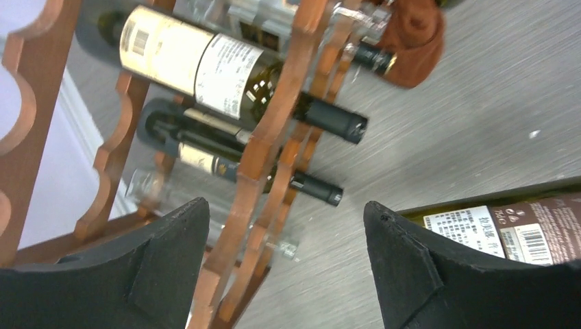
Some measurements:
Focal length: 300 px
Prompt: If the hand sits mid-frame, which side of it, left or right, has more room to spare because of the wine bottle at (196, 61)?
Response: Right.

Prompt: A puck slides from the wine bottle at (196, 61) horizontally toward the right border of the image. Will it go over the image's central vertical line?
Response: Yes.

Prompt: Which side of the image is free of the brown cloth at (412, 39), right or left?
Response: Left.

